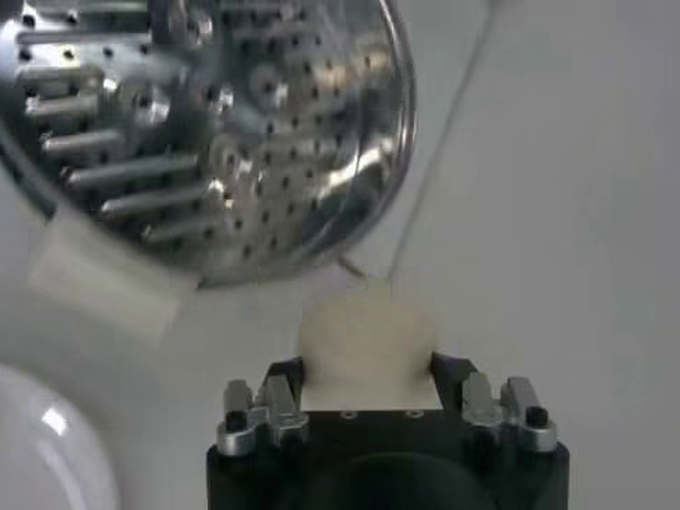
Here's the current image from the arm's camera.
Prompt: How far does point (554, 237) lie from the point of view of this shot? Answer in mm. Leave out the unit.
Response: 476

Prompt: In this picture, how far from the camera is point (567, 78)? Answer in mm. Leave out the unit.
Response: 572

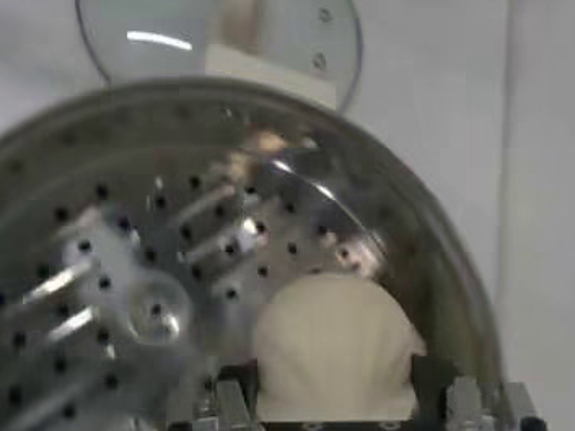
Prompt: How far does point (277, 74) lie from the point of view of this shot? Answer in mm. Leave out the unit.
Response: 318

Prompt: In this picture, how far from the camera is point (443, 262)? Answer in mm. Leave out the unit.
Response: 305

